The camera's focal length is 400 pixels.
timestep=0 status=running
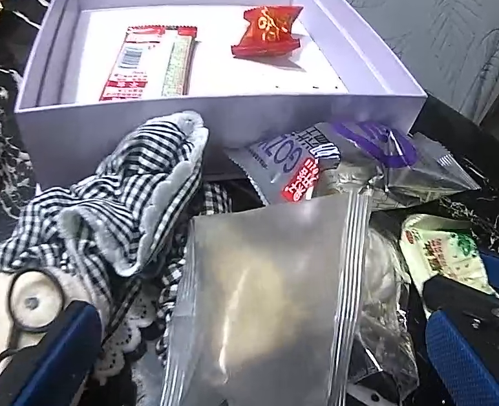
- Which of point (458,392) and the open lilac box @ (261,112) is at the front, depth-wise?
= point (458,392)
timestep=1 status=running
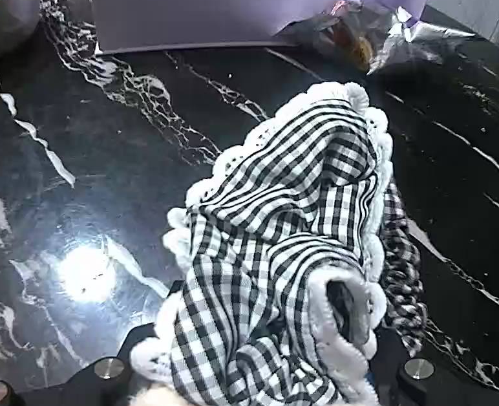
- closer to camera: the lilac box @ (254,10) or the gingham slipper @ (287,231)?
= gingham slipper
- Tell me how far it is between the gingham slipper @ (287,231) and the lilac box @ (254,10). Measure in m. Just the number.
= 0.177
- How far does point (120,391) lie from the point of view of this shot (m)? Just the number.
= 0.080
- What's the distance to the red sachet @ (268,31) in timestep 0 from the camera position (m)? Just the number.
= 0.284
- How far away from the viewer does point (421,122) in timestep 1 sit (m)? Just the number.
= 0.219
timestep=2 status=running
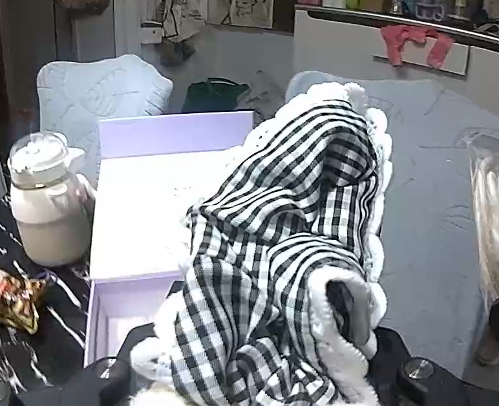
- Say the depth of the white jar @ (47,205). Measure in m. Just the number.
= 0.422
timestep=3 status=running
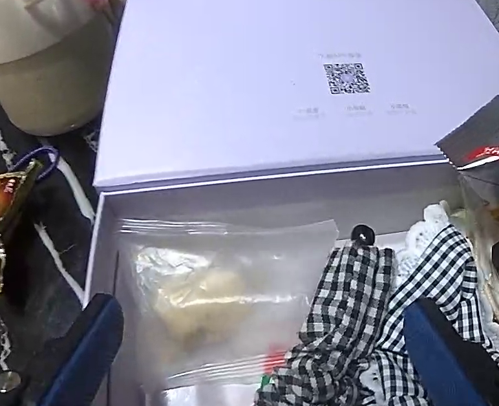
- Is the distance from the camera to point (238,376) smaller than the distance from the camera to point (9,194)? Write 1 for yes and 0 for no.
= 1
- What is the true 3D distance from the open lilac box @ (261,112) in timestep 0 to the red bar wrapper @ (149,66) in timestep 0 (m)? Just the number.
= 0.113
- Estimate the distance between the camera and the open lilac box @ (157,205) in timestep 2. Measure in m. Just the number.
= 0.470
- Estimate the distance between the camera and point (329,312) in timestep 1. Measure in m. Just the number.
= 0.085
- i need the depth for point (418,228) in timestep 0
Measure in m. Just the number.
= 0.183
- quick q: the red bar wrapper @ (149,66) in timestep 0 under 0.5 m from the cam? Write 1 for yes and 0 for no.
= 1
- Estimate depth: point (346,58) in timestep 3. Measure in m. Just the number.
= 0.179
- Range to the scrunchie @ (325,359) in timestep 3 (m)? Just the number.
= 0.120
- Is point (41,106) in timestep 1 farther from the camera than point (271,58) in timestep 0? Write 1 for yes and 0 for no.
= 0
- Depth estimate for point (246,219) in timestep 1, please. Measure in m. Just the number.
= 0.097
